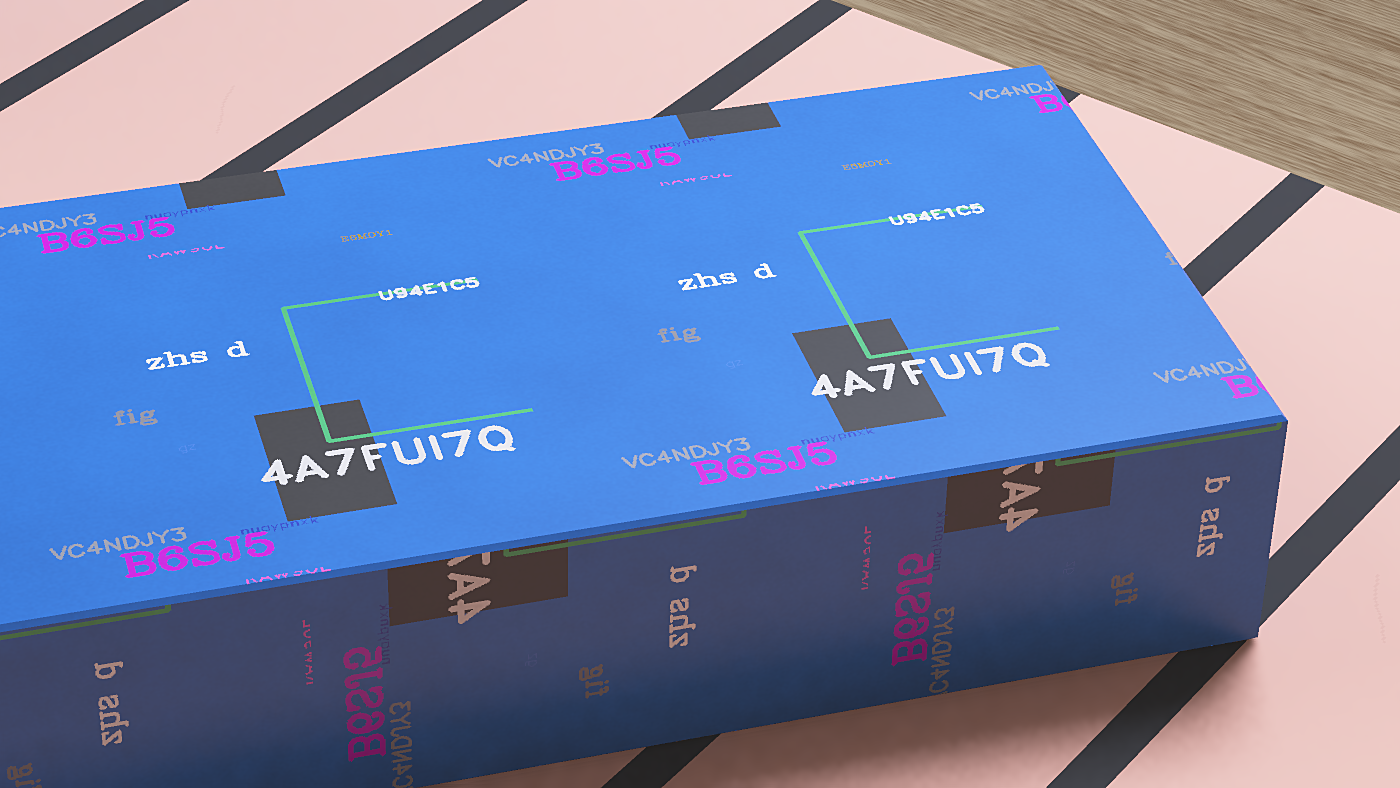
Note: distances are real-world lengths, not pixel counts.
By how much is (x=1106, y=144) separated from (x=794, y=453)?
7.07 inches

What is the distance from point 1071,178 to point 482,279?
103 millimetres

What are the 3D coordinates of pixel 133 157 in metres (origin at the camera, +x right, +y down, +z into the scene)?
(-0.109, -0.045, 0.712)

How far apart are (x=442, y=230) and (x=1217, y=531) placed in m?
0.14

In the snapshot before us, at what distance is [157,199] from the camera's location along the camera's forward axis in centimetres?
61.8

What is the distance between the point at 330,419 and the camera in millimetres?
570

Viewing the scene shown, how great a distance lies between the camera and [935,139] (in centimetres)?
63.8

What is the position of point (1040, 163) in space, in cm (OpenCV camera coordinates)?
(5.8, -3.9, 63.2)

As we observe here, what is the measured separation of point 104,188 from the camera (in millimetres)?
703

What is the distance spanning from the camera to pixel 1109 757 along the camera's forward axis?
0.58 meters

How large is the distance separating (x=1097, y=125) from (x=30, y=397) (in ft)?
0.80

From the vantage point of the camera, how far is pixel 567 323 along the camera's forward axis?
592mm

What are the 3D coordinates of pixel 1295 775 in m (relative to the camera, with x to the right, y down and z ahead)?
(0.092, 0.059, 0.576)

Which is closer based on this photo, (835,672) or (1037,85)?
(835,672)

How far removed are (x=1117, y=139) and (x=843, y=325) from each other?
0.15 meters

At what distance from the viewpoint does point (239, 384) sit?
57.7 centimetres

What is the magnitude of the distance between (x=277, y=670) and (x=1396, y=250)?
25.2 cm

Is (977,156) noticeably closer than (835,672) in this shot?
No

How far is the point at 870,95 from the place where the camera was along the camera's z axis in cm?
64.9

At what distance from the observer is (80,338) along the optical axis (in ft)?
1.92

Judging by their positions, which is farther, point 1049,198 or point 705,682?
point 1049,198
